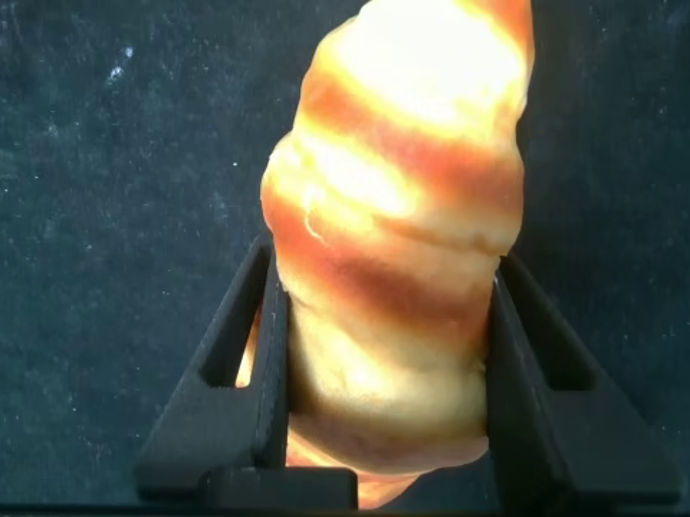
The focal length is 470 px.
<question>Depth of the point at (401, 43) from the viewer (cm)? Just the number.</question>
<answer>9.3</answer>
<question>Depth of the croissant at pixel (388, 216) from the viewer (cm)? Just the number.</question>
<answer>9.2</answer>
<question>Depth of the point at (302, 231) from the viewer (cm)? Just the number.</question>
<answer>9.8</answer>
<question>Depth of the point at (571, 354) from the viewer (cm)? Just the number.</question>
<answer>9.7</answer>
